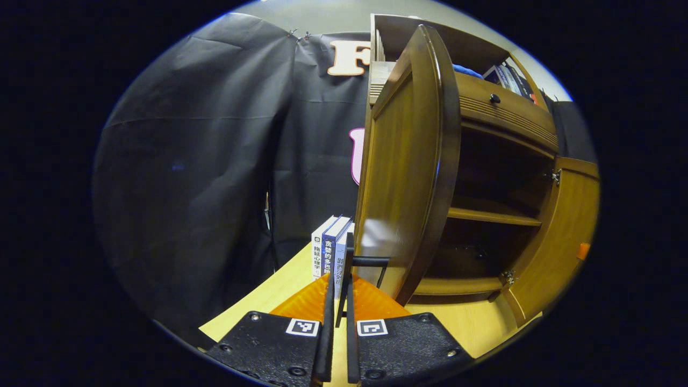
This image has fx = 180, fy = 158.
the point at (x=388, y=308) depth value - 8 cm.
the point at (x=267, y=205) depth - 68 cm.
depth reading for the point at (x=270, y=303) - 39 cm.
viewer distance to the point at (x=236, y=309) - 32 cm.
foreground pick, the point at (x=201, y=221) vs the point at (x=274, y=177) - The point at (x=201, y=221).
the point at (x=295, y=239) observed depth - 78 cm.
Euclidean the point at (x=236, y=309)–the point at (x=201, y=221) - 32 cm.
